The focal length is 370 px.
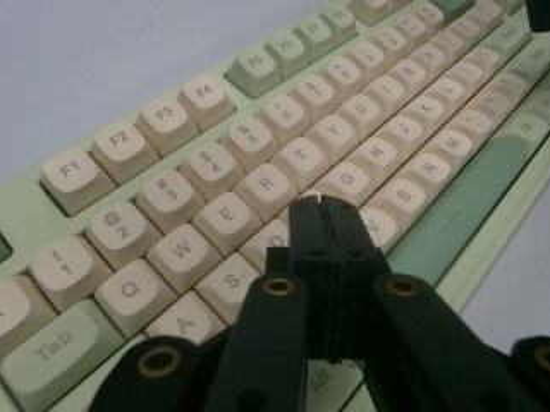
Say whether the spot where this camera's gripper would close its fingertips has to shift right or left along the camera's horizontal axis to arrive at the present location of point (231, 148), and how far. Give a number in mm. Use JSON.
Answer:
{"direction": "left", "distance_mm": 27}

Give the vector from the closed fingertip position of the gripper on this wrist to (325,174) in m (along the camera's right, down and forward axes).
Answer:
(0.007, -0.019, 0.029)

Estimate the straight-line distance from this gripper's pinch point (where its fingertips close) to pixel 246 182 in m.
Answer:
0.030

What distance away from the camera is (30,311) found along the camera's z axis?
0.099 meters

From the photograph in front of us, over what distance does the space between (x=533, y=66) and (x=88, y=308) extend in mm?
219

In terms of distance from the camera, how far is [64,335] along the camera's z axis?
98mm

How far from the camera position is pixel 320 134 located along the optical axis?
0.465 ft

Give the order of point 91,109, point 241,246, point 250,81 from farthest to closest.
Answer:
1. point 91,109
2. point 250,81
3. point 241,246

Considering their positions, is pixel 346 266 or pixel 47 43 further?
pixel 47 43

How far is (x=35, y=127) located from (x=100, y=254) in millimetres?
101

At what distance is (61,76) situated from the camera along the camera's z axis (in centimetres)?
19.7

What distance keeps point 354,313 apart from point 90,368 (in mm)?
73

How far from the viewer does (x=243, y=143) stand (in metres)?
0.134

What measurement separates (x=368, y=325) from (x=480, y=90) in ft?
0.512

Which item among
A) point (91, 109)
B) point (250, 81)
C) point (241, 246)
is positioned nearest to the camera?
point (241, 246)

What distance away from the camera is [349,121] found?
0.150 m

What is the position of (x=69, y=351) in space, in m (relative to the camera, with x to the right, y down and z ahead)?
(-0.053, 0.038, 0.096)

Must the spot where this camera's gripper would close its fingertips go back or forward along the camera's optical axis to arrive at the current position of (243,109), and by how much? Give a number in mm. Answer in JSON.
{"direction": "forward", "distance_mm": 39}

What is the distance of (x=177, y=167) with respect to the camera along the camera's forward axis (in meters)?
0.134

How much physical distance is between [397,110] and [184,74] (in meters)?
0.115

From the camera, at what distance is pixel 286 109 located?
0.471 ft

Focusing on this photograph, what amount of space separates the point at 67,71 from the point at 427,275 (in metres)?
0.202

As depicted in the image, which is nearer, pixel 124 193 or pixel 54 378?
pixel 54 378

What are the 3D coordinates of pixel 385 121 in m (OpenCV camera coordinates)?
(0.047, -0.036, 0.158)

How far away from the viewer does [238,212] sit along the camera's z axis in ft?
0.401

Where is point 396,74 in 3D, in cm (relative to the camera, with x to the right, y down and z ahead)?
(5.4, -5.9, 16.6)

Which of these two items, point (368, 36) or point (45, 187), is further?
point (368, 36)
